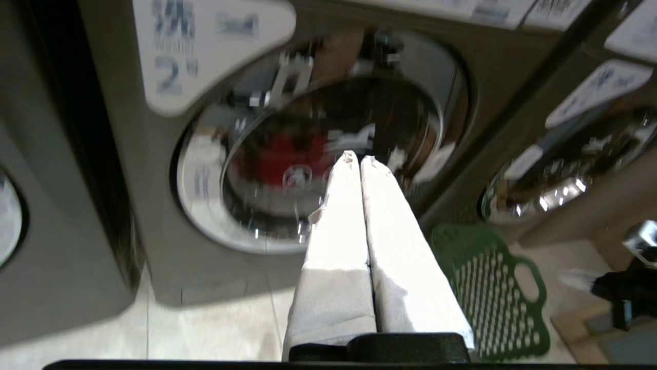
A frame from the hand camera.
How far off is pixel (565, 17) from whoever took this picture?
Around 47.6 centimeters.
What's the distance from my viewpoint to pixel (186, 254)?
I'd say 68.9 centimeters.
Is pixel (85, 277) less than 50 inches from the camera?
yes
